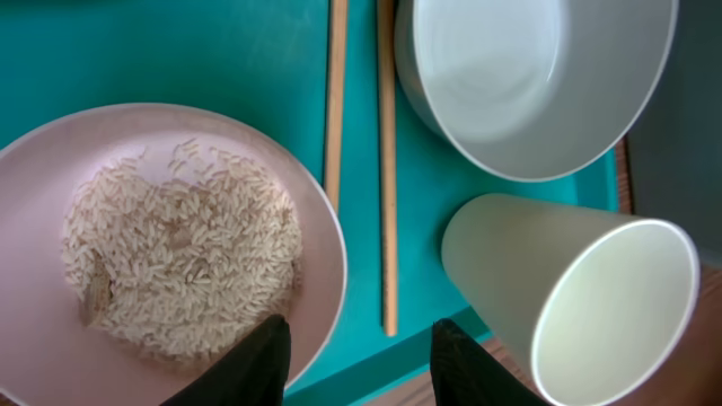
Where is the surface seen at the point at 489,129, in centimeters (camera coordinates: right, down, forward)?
(6.5, -3.8, 18.7)

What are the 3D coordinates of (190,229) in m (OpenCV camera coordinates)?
(-0.070, 0.010, 0.149)

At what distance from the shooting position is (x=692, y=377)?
31.8 centimetres

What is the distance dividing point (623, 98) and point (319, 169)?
142 mm

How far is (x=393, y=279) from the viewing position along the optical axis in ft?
0.641

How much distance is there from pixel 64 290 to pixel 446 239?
6.63 inches

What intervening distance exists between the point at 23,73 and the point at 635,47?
9.82 inches

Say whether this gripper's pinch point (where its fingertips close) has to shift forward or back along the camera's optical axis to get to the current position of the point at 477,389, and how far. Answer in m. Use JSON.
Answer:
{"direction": "back", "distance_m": 0.033}

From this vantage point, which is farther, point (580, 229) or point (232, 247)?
point (232, 247)

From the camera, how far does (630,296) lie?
0.141 m

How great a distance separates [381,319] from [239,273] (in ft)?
0.290

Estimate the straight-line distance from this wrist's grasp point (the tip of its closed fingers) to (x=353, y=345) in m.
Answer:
0.119

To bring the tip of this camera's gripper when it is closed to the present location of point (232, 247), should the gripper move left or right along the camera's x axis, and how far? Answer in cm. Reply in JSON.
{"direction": "left", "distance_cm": 5.4}

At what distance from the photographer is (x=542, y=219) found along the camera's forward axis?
0.147 metres

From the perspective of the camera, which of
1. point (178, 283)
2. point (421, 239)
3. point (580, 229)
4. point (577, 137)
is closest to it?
point (580, 229)

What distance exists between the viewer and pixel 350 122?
0.565 ft

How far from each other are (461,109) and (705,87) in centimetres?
12.1

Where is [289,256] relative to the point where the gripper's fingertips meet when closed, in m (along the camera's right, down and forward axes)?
(-0.031, -0.011, 0.066)

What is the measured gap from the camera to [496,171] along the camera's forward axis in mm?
146

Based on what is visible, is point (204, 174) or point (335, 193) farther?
point (335, 193)

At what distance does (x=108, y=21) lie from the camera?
5.38 inches

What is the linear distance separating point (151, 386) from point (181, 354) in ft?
0.049

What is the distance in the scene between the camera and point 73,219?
5.35 inches

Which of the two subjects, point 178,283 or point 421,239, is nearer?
point 178,283

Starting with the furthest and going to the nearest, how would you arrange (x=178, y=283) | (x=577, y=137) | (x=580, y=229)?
(x=577, y=137), (x=178, y=283), (x=580, y=229)

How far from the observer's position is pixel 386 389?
0.671ft

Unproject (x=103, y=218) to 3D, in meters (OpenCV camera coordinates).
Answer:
(-0.100, 0.005, 0.140)
